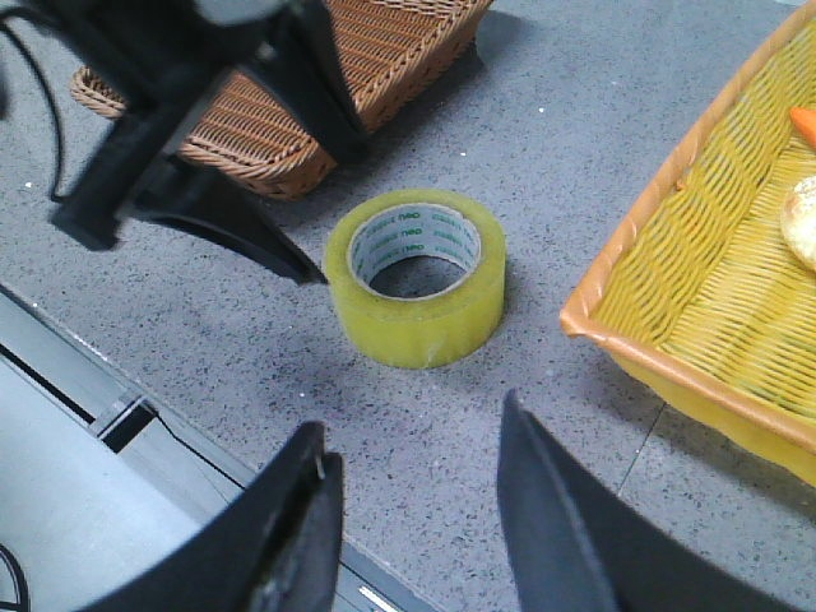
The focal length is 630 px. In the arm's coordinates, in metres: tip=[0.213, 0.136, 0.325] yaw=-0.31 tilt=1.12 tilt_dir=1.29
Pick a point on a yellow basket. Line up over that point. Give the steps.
Yellow basket: at (698, 298)
Going straight down, the gripper lands: below the image
Gap right in the image ≈ 0.155 m
Gap up in the image ≈ 0.196 m
Image right, in the arm's axes = (cos(yaw), sin(yaw)) = (cos(-0.31), sin(-0.31)) = (0.952, -0.305)
Image up, in the arm's axes = (-sin(yaw), cos(yaw)) = (0.305, 0.952)
Move = gap right × image right + gap up × image up = 0.155 × (0.952, -0.305) + 0.196 × (0.305, 0.952) = (0.207, 0.139) m
New position = tip + move = (0.213, 0.136) + (0.207, 0.139) = (0.420, 0.275) m
Distance to move = √(0.207² + 0.139²) = 0.249 m
Lined up before moving (within 0.02 m)? 0.249 ≥ 0.02, so no
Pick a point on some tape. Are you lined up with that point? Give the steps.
Tape: at (431, 330)
Going straight down, the gripper lands: below the image
Gap right in the image ≈ -0.004 m
Gap up in the image ≈ 0.169 m
Image right, in the arm's axes = (cos(yaw), sin(yaw)) = (cos(-0.31), sin(-0.31)) = (0.952, -0.305)
Image up, in the arm's axes = (-sin(yaw), cos(yaw)) = (0.305, 0.952)
Move = gap right × image right + gap up × image up = -0.004 × (0.952, -0.305) + 0.169 × (0.305, 0.952) = (0.048, 0.162) m
New position = tip + move = (0.213, 0.136) + (0.048, 0.162) = (0.261, 0.298) m
Distance to move = √(0.048² + 0.162²) = 0.169 m
Lined up (within 0.02 m)? 0.169 ≥ 0.02, so no
